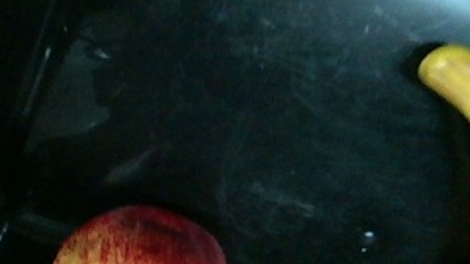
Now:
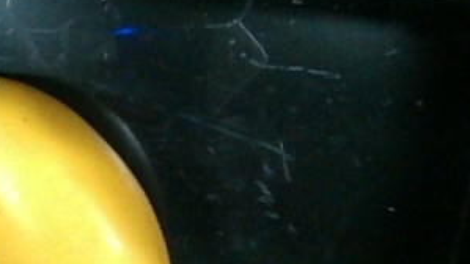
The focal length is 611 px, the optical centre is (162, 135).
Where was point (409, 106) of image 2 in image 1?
out of view
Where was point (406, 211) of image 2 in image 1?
out of view
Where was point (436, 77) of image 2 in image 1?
out of view
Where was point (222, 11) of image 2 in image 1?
out of view
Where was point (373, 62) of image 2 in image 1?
out of view
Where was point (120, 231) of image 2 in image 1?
out of view
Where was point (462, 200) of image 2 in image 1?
out of view
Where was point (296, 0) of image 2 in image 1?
out of view
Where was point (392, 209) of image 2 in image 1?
out of view
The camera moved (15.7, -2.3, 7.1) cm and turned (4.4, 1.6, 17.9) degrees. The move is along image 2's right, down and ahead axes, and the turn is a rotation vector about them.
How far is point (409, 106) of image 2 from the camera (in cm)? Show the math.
In image 1: out of view, so can't triangulate
Depth by eye ≈ 15.5 cm
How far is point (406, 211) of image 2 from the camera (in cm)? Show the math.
In image 1: out of view, so can't triangulate
Depth by eye ≈ 16.1 cm
